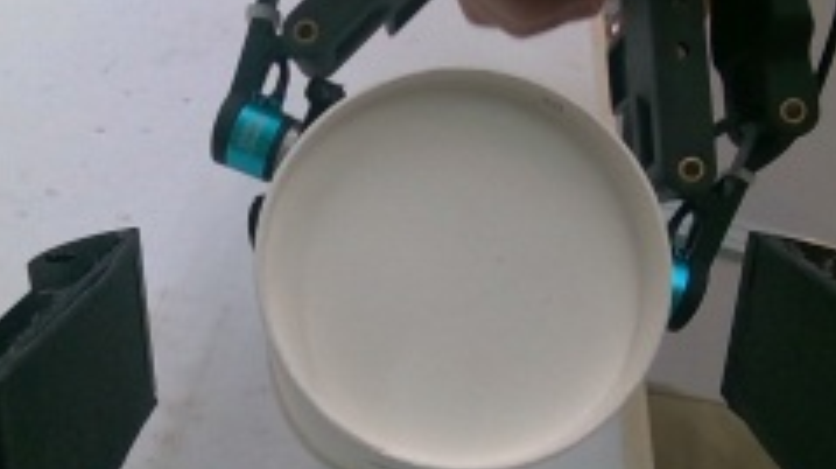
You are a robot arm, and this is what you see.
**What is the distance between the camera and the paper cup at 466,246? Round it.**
It's about 12 centimeters away.

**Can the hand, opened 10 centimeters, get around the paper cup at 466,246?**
yes

